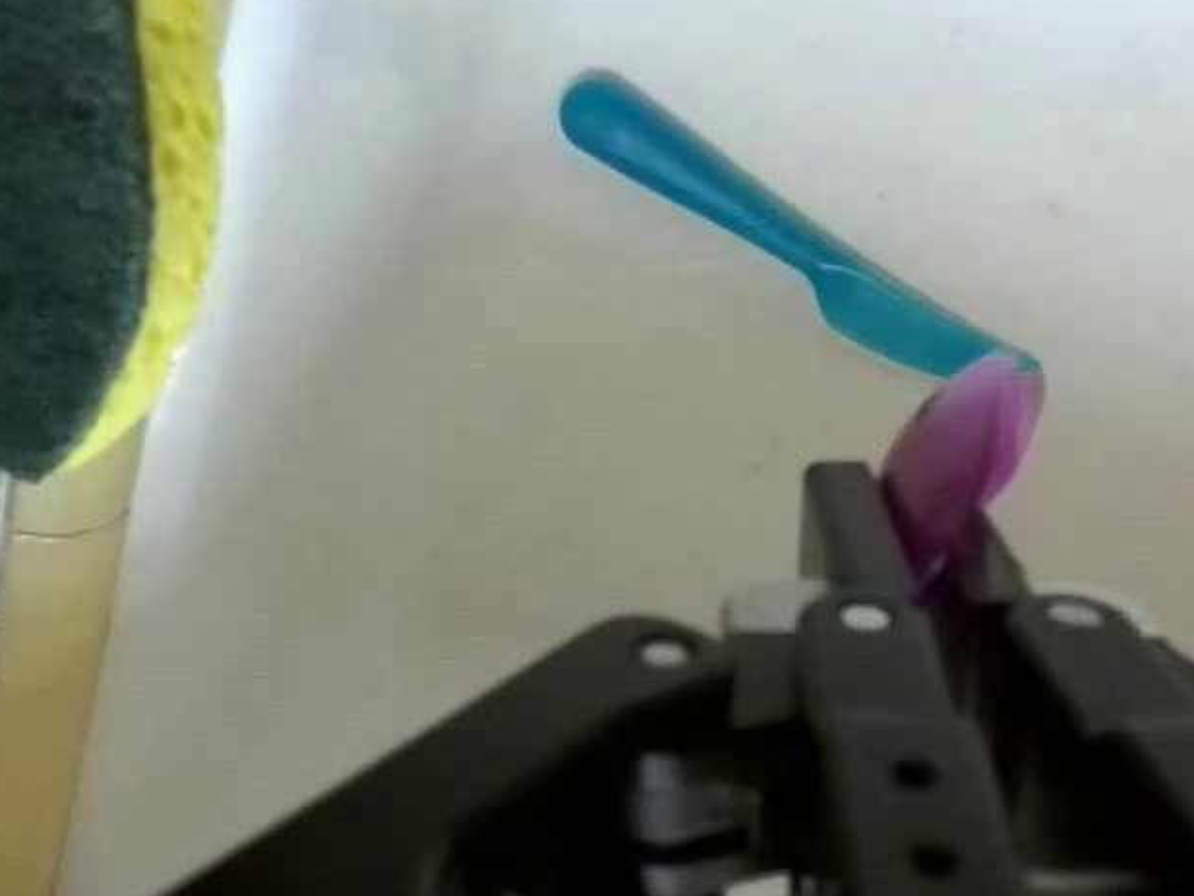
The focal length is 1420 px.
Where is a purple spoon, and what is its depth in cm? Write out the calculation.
Pixel: (966, 436)
Edge pixels: (906, 422), (1000, 494)
Size in pixels = √((1000 - 906)² + (494 - 422)²) = 118 px
True size ≈ 1.4 cm
Distance = focal length × true size / size in pixels = 1420 × 1.4 / 118 = 16.8 cm
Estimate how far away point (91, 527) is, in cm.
30.2
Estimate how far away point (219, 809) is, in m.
0.535
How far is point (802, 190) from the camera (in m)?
0.426
